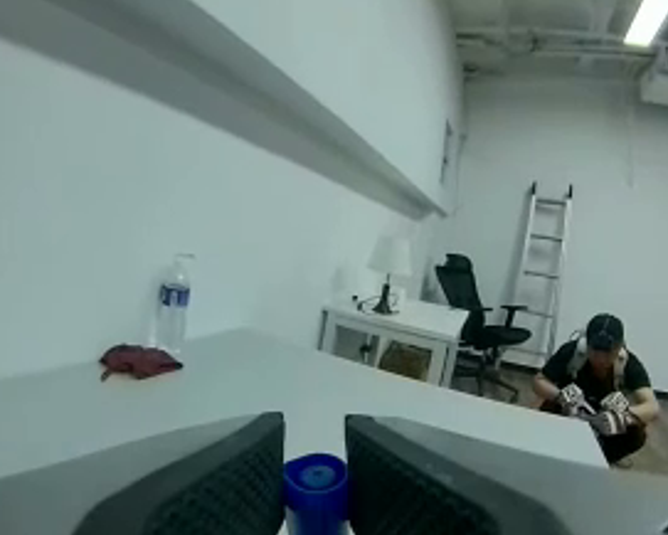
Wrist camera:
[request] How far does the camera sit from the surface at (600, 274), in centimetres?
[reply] 303.8 centimetres from the camera.
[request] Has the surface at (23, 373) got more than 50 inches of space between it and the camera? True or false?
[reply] false
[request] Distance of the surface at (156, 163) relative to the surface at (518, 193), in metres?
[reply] roughly 3.375 metres
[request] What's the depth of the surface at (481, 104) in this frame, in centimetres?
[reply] Estimated at 336.0 centimetres.
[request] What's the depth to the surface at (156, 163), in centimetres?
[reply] The depth is 66.2 centimetres.
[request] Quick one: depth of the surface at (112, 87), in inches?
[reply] The camera is 20.8 inches from the surface at (112, 87).
